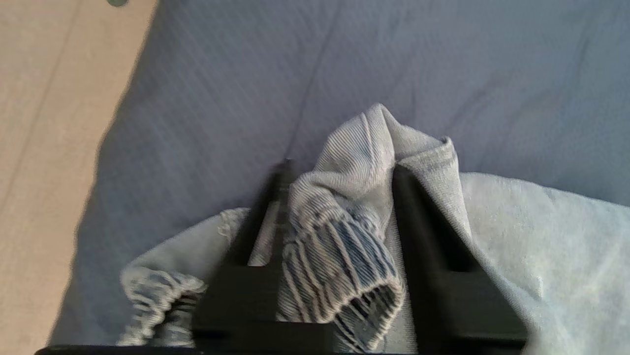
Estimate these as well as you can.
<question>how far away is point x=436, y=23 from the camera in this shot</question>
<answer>24.7 centimetres</answer>
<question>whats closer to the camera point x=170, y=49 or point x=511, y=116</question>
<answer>Point x=170, y=49</answer>
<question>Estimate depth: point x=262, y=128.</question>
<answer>20.6 centimetres</answer>
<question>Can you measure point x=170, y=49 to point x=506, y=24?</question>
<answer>26.8 centimetres</answer>
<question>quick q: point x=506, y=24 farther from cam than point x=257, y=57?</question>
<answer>Yes</answer>
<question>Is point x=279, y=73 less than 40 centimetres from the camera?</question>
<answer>Yes</answer>
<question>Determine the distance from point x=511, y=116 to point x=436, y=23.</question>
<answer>10.2 centimetres</answer>
